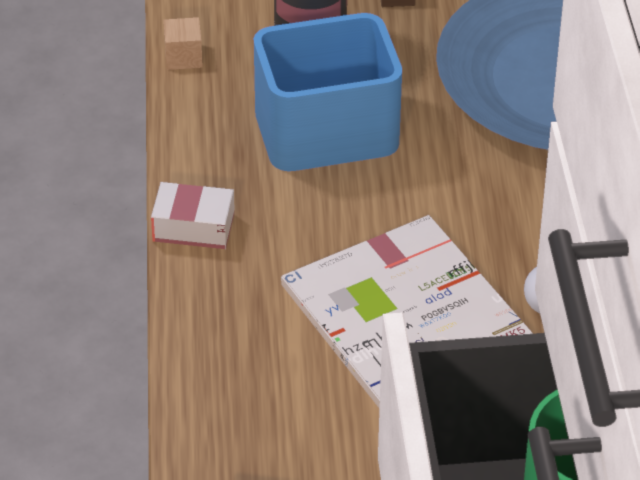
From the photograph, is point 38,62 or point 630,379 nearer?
point 630,379

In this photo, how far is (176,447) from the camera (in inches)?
72.80

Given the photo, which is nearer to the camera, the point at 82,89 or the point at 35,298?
the point at 35,298

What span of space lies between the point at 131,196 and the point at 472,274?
3.434ft

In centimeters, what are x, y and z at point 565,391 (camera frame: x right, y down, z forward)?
(13.3, 8.2, 129.5)

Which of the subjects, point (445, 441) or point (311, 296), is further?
point (311, 296)

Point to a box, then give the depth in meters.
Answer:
(192, 215), 1.987 meters

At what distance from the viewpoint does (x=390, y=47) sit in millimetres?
2055

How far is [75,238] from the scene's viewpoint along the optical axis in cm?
289.6

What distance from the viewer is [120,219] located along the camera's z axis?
2920 millimetres

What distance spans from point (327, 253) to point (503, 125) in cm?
21.0

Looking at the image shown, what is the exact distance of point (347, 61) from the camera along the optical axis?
2115 mm

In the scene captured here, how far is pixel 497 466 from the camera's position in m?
1.461

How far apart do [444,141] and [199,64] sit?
240 millimetres

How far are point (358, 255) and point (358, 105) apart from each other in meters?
0.137

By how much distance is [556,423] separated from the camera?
4.504 feet

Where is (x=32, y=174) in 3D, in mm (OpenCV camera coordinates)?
(-359, -82, 2975)

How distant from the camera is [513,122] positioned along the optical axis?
2101mm
